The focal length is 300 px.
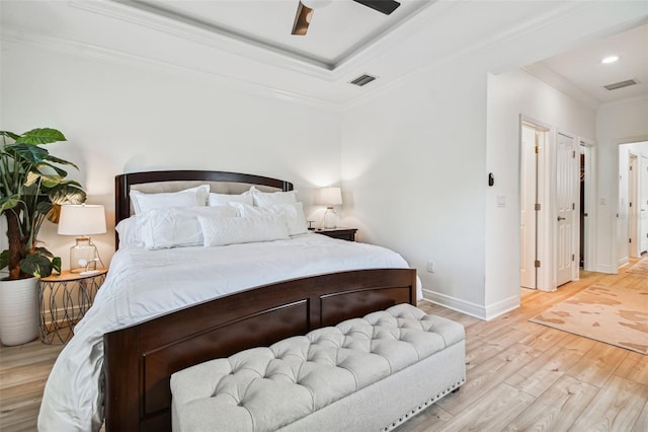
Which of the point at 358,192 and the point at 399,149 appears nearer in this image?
the point at 399,149

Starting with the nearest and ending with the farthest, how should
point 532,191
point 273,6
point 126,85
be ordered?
point 273,6 < point 126,85 < point 532,191

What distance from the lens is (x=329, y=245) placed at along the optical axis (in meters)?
2.44

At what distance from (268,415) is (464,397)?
129 centimetres

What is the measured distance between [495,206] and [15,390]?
3965 mm

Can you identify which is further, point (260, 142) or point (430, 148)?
point (260, 142)

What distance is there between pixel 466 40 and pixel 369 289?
8.27ft

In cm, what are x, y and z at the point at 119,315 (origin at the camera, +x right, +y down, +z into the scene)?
(-89, 43, 131)

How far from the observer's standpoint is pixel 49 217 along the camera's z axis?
8.88ft

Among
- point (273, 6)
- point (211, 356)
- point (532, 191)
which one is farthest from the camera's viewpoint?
point (532, 191)

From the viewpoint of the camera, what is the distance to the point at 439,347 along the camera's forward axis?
5.30 feet

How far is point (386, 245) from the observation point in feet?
13.3

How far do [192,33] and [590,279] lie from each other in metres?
5.97

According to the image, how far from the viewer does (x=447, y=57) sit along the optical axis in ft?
10.3

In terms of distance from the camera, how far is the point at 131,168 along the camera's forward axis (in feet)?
10.5

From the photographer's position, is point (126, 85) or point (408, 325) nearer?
point (408, 325)

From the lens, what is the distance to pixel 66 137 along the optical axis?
2.90 m

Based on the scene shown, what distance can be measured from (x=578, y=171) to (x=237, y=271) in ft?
16.9

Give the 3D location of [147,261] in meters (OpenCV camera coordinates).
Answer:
(-1.10, 0.28, 1.87)

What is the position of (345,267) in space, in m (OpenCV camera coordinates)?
(0.15, 0.35, 2.05)

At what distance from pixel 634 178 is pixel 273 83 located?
276 inches

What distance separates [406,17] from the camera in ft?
8.93

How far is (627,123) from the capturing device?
4.54m
